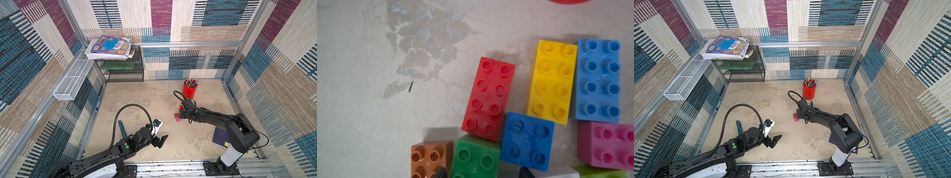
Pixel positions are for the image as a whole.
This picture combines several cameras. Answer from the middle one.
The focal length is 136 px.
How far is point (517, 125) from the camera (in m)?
0.10
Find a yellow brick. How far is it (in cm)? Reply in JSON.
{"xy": [552, 81], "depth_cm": 11.3}
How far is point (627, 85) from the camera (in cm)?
12.5
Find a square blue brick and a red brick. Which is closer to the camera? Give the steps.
Square blue brick: at (526, 141), depth ≈ 9.3 cm
Red brick: at (488, 99), depth ≈ 11.8 cm
Depths: 9.3 < 11.8
Closer: square blue brick
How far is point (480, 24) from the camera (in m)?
0.15
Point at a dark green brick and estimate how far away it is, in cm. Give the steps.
Location: (474, 166)
Endpoints: (453, 161), (497, 170)
Size in the image = sqrt((497 - 453)^2 + (170 - 161)^2) = 45 px
True size ≈ 3.1 cm
Distance from the camera = focal length * true size / size in the image = 136 * 3.1 / 45 = 9.4 cm
